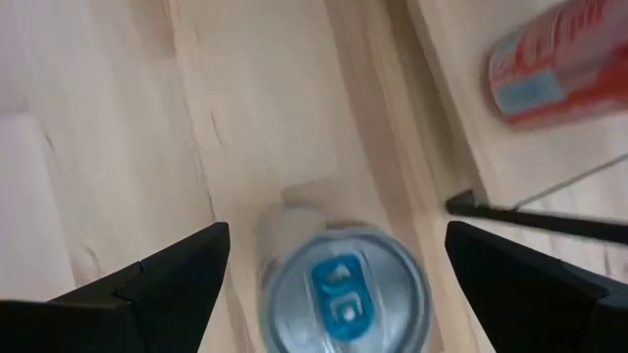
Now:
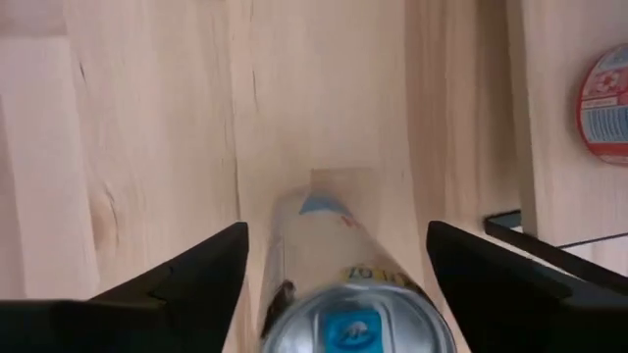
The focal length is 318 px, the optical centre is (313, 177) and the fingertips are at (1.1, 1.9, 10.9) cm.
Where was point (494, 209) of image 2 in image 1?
[450, 193]
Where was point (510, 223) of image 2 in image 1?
[467, 201]
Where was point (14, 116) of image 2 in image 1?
out of view
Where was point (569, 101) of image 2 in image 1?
[482, 88]
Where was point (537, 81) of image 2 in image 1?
[455, 82]
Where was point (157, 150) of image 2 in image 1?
[133, 200]
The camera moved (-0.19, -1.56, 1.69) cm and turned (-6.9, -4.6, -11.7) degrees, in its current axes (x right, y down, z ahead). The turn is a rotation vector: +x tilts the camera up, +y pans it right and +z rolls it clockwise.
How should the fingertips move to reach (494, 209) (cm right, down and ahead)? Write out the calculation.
In image 1: (450, 193)
Lens distortion: small
Without the rotation = (450, 193) rotated by (6.9, 4.6, 11.7) degrees = (478, 186)
Shift in y = 186 − 209 = -23 px
Pixels from centre = 186 − 177 = 9 px
Depth = (focal length × move down − pixels from centre × move ahead) ÷ shift = (318 × (-1.56) − 9 × 1.69) ÷ (-23) = (-496.08 − 15.21) ÷ (-23) = -511.29 ÷ (-23) = 22.2 cm
Right of the camera ≈ 12.8 cm
Down from the camera ≈ 2.2 cm
Offset = (right, down, depth) − fingertips = (12.8, 2.2, 22.2) − (1.1, 1.9, 10.9) = (11.7, 0.3, 11.3) cm
Between the fingers? no
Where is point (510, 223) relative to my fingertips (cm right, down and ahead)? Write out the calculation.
In image 1: (467, 201)
Lens distortion: small
Without the rotation = (467, 201) rotated by (6.9, 4.6, 11.7) degrees = (494, 198)
Shift in y = 198 − 223 = -25 px
Pixels from centre = 198 − 177 = 21 px
Depth = (focal length × move down − pixels from centre × move ahead) ÷ shift = (318 × (-1.56) − 21 × 1.69) ÷ (-25) = (-496.08 − 35.49) ÷ (-25) = -531.57 ÷ (-25) = 21.3 cm
Right of the camera ≈ 13.4 cm
Down from the camera ≈ 3.1 cm
Offset = (right, down, depth) − fingertips = (13.4, 3.1, 21.3) − (1.1, 1.9, 10.9) = (12.3, 1.2, 10.4) cm
Between the fingers? no
